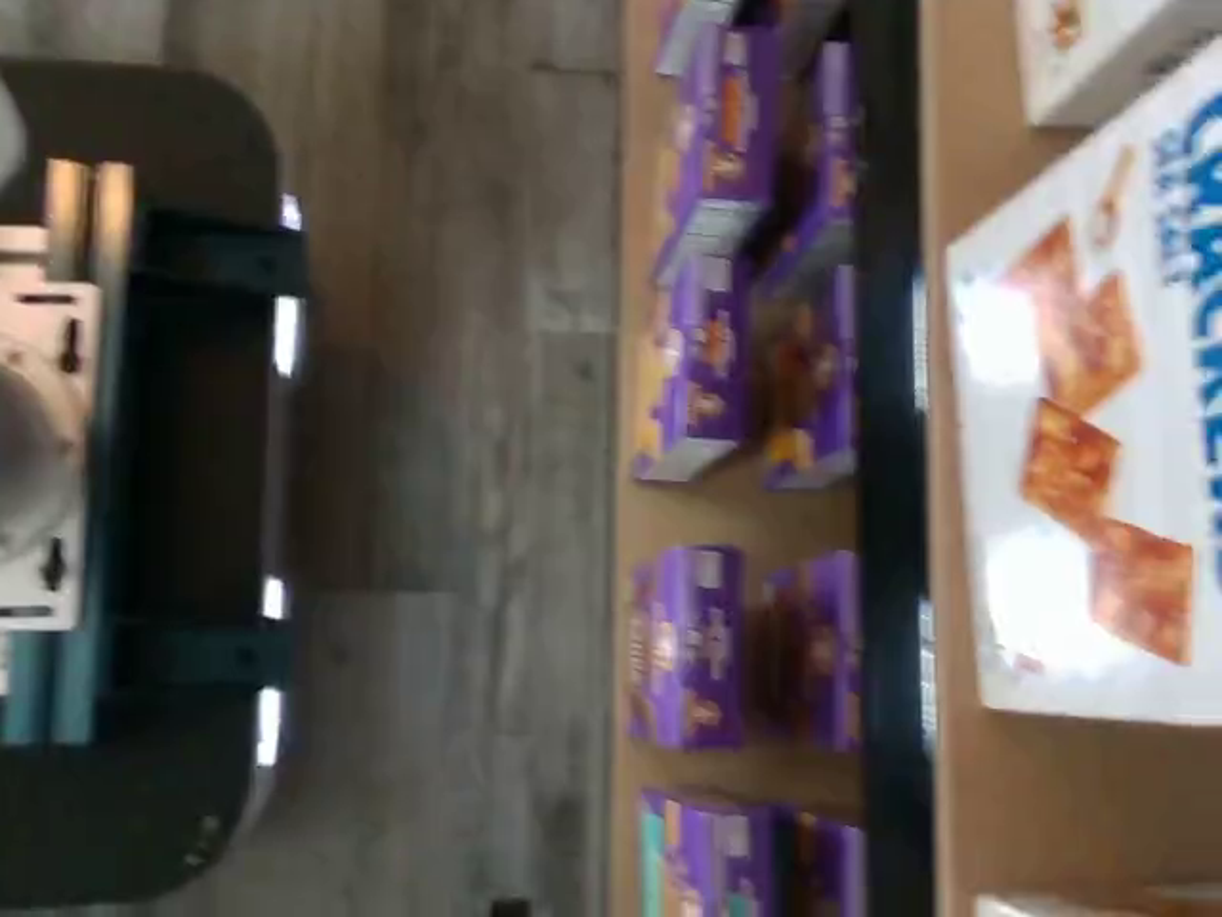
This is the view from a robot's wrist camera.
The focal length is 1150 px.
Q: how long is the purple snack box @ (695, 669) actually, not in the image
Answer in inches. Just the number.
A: 5.3
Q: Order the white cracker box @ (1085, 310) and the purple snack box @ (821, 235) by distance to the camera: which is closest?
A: white cracker box
